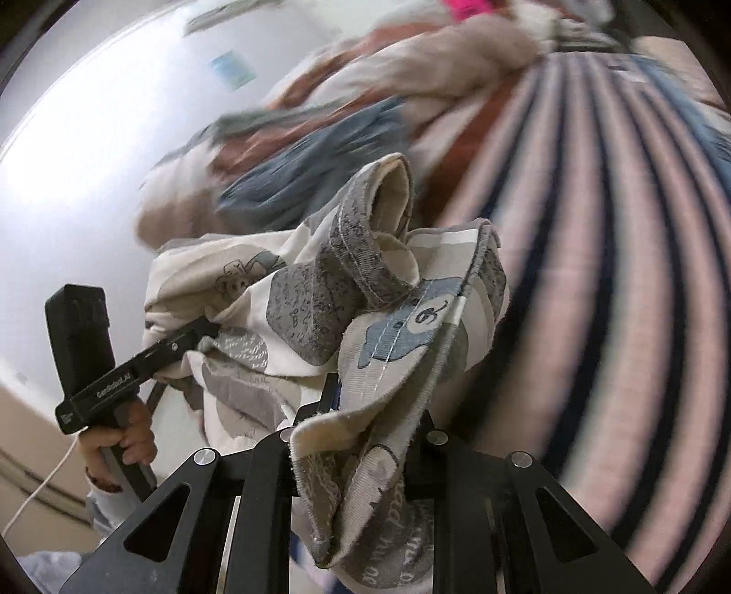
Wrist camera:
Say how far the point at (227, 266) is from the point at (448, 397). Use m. 0.184
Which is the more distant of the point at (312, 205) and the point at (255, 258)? point at (312, 205)
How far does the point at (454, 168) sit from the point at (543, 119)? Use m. 0.214
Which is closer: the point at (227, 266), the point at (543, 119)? point at (227, 266)
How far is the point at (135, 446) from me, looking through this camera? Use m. 0.173
